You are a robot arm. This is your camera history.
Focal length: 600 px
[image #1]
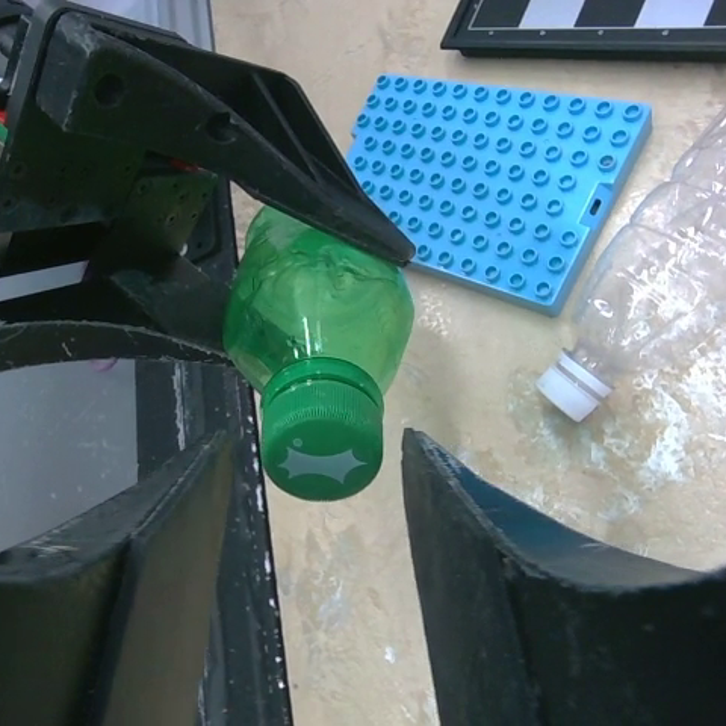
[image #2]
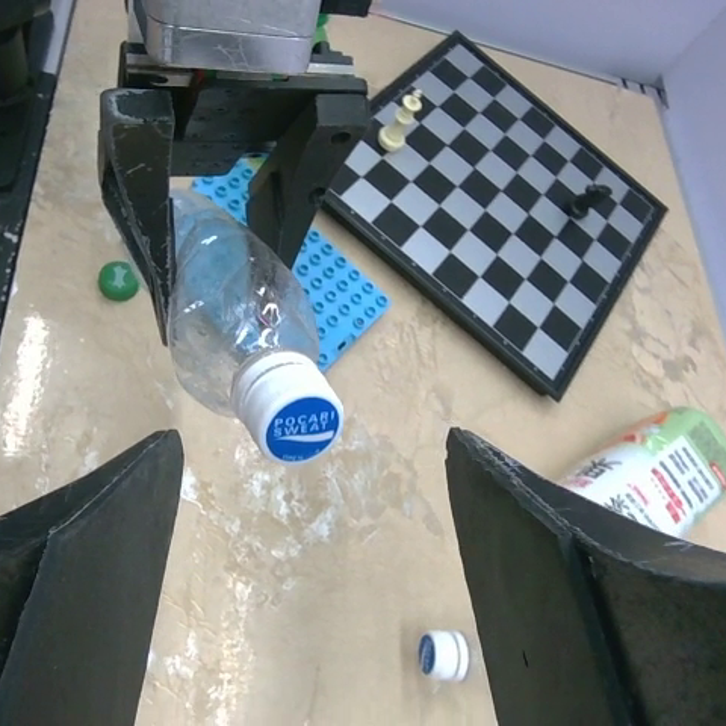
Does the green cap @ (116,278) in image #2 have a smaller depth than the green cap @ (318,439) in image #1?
No.
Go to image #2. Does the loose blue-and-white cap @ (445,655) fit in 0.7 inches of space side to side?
No.
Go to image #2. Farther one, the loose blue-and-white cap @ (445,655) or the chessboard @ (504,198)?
chessboard
